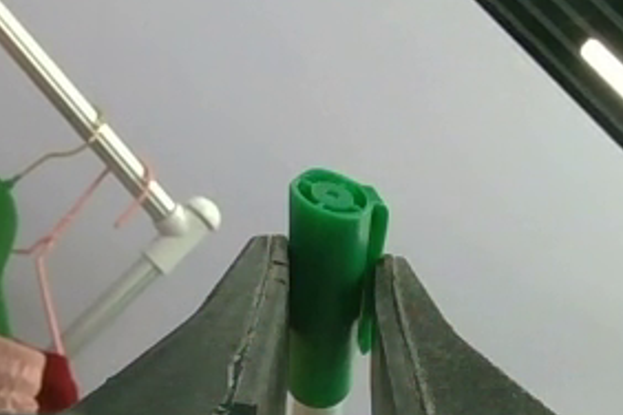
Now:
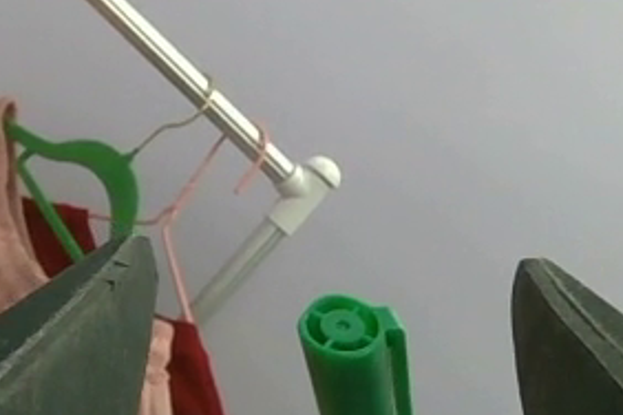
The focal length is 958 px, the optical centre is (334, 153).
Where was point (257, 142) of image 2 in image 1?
[141, 178]
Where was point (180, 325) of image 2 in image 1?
[51, 356]
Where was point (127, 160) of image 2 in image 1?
[7, 186]
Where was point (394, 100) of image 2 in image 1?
[273, 150]
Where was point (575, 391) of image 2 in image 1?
on the gripper
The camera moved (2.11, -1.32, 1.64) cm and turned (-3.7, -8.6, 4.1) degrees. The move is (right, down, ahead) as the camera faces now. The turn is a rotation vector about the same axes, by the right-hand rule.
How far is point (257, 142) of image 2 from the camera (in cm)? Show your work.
Match in image 1: (141, 178)
Lens distortion: small
Without the rotation = (141, 178) rotated by (3.7, 8.6, -4.1) degrees = (287, 125)
Disparity in x = 287 − 257 = 30 px
Pixels from centre = 287 − 334 = -47 px
Depth = (focal length × move right − pixels from centre × move ahead) ÷ disparity = (958 × 2.11 − (-47) × 1.64) ÷ 30 = (2021.38 − (-77.08)) ÷ 30 = 2098.46 ÷ 30 = 69.9 cm
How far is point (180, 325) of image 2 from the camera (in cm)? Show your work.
Match in image 1: (51, 356)
Lens distortion: small
Without the rotation = (51, 356) rotated by (3.7, 8.6, -4.1) degrees = (216, 301)
Disparity in x = 216 − 180 = 36 px
Pixels from centre = 216 − 334 = -118 px
Depth = (focal length × move right − pixels from centre × move ahead) ÷ disparity = (958 × 2.11 − (-118) × 1.64) ÷ 36 = (2021.38 − (-193.52)) ÷ 36 = 2214.9 ÷ 36 = 61.5 cm
